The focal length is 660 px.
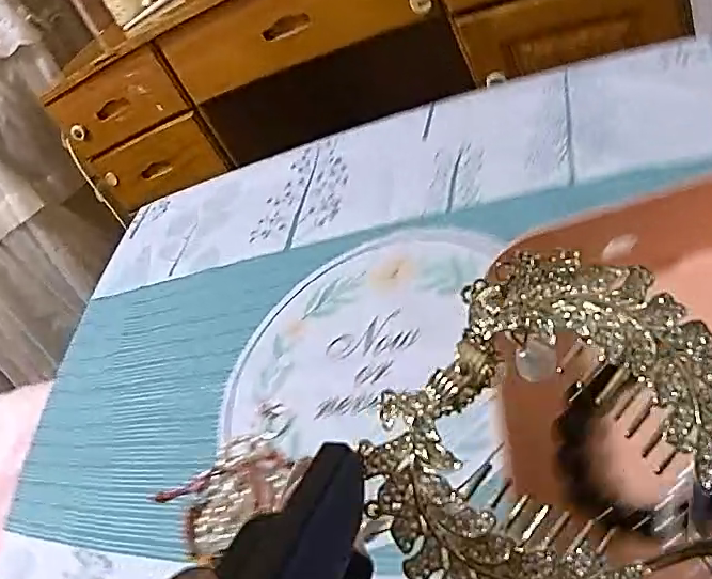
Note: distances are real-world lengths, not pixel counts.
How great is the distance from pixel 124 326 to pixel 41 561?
203 mm

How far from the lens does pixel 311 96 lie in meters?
1.085

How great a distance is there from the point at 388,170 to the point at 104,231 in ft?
3.683

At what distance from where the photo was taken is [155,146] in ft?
3.983

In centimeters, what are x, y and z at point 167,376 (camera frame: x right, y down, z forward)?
(-13.6, 6.0, 44.8)

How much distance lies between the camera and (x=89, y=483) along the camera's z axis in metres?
0.420

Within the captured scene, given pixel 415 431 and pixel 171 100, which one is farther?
pixel 171 100

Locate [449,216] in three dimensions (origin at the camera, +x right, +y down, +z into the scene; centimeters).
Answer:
(5.8, -4.6, 40.5)

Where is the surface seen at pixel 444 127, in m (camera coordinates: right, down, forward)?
(0.063, -0.121, 0.476)

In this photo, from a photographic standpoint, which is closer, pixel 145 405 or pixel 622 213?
pixel 622 213

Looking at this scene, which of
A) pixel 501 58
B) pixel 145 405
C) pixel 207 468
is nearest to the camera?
pixel 207 468

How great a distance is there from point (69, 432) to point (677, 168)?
1.534 ft

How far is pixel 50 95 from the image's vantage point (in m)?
1.175

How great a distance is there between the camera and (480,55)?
3.066 ft

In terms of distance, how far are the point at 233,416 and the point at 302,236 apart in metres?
0.145

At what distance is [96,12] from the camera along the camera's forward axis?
4.341 ft

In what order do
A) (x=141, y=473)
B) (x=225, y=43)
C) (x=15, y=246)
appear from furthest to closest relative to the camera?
(x=15, y=246), (x=225, y=43), (x=141, y=473)

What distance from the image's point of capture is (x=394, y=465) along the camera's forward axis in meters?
0.121

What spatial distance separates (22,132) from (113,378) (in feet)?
3.393

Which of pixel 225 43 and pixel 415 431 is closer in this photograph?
pixel 415 431

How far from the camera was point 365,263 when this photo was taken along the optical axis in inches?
16.32

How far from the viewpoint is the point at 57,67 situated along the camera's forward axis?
1.319 metres

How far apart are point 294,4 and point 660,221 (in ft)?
2.680
